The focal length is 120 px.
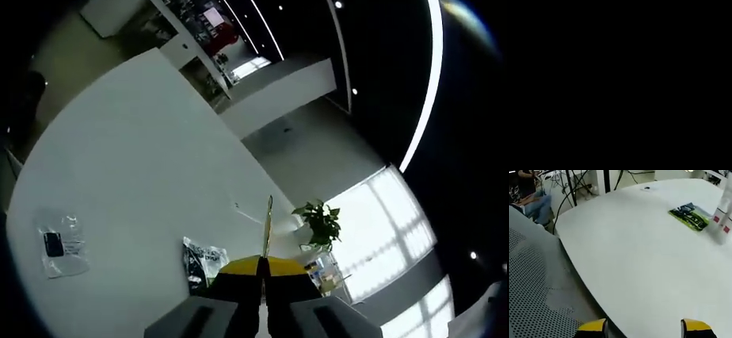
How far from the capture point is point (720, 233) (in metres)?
0.218

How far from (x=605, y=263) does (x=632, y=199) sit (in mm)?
264

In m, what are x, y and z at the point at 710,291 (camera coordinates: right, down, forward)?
(0.167, 0.067, 0.167)

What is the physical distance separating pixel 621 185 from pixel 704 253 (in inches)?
104.66

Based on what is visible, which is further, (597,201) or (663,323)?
(597,201)

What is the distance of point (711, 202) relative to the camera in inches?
15.89

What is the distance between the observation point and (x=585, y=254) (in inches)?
9.53

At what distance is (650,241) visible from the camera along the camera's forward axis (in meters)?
0.249

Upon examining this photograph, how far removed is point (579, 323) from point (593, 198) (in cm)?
40.1

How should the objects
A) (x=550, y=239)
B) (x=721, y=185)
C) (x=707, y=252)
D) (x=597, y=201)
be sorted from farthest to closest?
(x=721, y=185) > (x=597, y=201) > (x=550, y=239) > (x=707, y=252)

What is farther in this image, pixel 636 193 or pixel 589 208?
pixel 636 193

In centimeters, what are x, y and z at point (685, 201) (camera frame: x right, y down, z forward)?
(23.8, -21.3, 37.5)

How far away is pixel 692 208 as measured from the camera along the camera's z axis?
13.19 inches

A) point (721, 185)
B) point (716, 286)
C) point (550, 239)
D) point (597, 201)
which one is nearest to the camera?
point (716, 286)

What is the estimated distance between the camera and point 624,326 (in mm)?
153

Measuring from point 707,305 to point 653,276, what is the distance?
11.6cm

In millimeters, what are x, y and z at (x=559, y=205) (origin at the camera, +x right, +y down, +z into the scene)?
(-933, -724, 1479)

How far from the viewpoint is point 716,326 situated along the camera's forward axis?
0.408 feet

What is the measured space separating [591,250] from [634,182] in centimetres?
291.3

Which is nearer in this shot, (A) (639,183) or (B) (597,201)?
(B) (597,201)

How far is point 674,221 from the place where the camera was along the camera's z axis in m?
0.294

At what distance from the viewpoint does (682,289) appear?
17.8 centimetres

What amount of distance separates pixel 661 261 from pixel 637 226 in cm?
11.1
